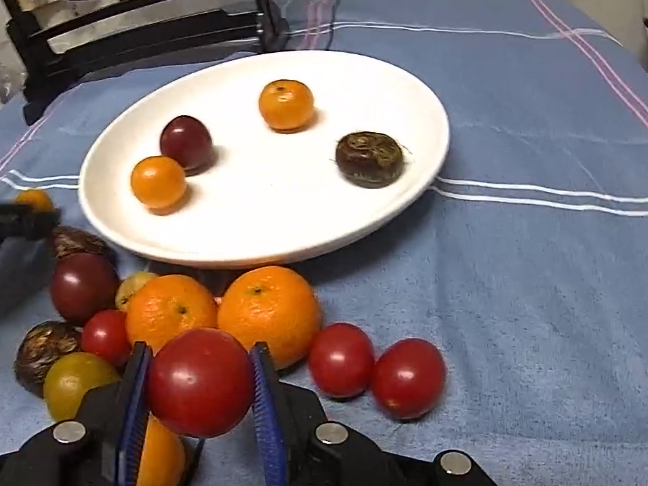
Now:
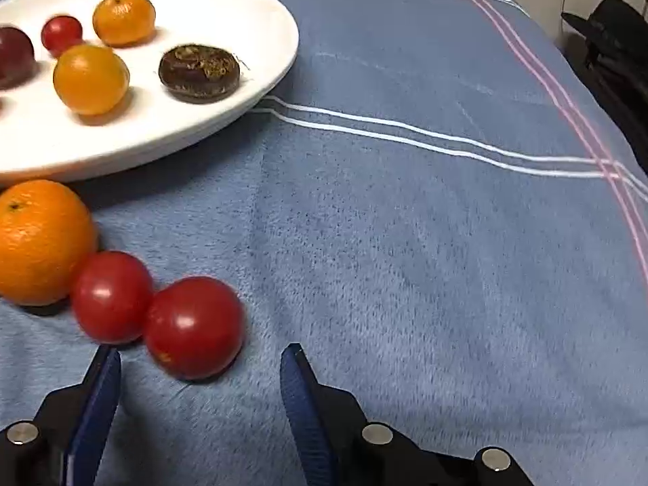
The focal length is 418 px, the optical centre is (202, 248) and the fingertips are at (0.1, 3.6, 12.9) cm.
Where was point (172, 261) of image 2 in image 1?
[377, 327]
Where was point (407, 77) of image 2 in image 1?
[535, 139]
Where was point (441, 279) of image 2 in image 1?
[579, 323]
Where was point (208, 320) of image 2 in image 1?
[423, 372]
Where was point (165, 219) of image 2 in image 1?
[366, 292]
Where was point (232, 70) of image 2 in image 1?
[397, 155]
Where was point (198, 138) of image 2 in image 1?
[385, 221]
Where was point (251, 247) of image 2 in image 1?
[438, 311]
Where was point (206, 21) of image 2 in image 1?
[359, 103]
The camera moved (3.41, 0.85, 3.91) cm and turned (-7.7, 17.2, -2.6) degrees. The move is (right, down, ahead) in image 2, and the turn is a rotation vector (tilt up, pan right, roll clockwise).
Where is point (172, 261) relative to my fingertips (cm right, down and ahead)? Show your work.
Match in image 1: (377, 327)
Lens distortion: too large to triangulate
Depth ~ 15.7 cm
Right of the camera = (x - centre x) * depth / focal length = (172 - 202) * 15.7 / 418 = -1.1 cm
Down from the camera = (y - centre y) * depth / focal length = (261 - 248) * 15.7 / 418 = 0.5 cm
Offset = (right, down, depth) - fingertips = (-1.1, 0.5, 15.7) - (0.1, 3.6, 12.9) = (-1.2, -3.1, 2.8) cm
Is that point where the fingertips would close? no
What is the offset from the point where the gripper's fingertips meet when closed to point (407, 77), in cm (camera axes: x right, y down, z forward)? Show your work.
Match in image 1: (535, 139)
Lens distortion: too large to triangulate
Depth ~ 23.4 cm
Right of the camera ~ 13.5 cm
Down from the camera ~ -11.2 cm
Offset = (right, down, depth) - fingertips = (13.5, -11.2, 23.4) - (0.1, 3.6, 12.9) = (13.4, -14.8, 10.5) cm
Is that point where the fingertips would close? no
